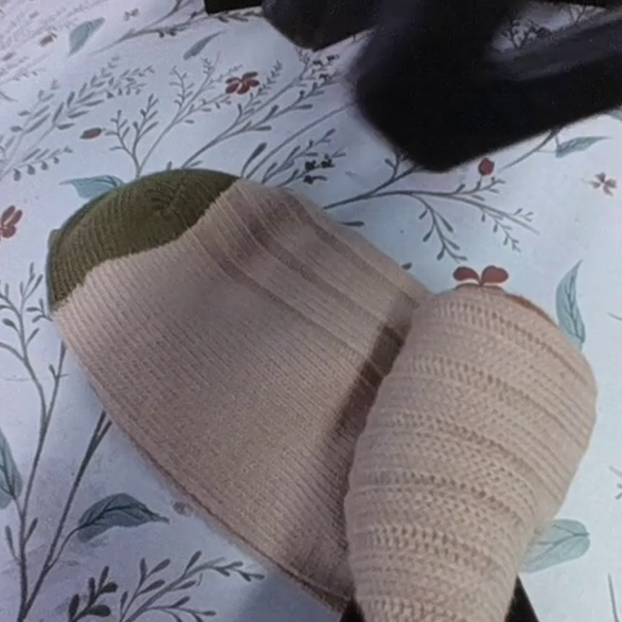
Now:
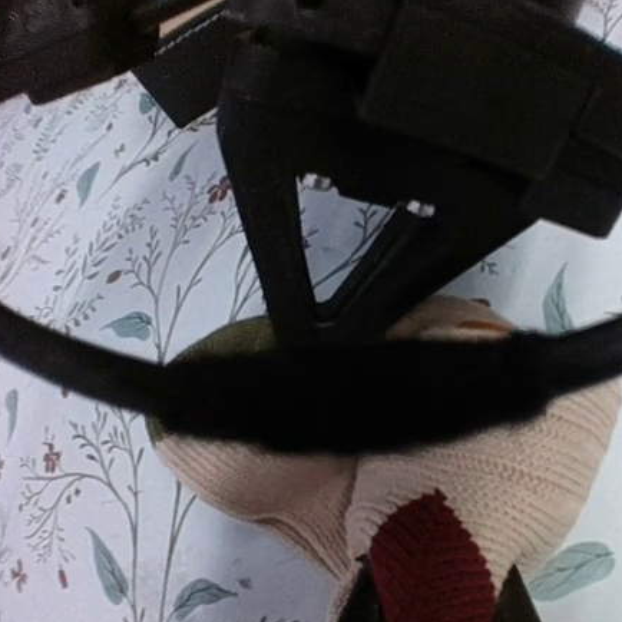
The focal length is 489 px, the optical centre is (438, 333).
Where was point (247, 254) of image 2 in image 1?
[261, 152]
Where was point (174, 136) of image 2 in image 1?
[198, 19]
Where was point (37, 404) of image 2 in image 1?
out of view
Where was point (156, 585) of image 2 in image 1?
[61, 492]
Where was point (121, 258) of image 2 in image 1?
[105, 117]
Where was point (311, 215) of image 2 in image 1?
[341, 138]
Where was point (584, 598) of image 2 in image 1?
[557, 574]
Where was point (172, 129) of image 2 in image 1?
[199, 12]
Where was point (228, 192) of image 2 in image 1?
[251, 87]
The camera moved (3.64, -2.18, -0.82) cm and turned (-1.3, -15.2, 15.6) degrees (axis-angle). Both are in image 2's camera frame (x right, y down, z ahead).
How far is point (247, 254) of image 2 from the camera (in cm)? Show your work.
In image 1: (261, 152)
Lens distortion: too large to triangulate
Depth by eye ≈ 16.7 cm
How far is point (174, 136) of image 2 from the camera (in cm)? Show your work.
In image 1: (198, 19)
Lens distortion: too large to triangulate
Depth by eye ≈ 20.9 cm
